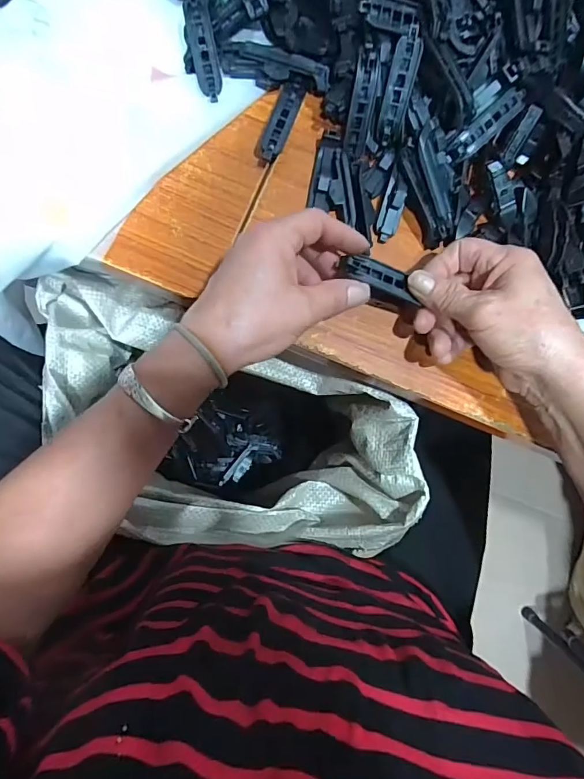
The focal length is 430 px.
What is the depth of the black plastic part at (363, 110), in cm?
32.7
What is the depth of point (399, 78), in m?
0.317
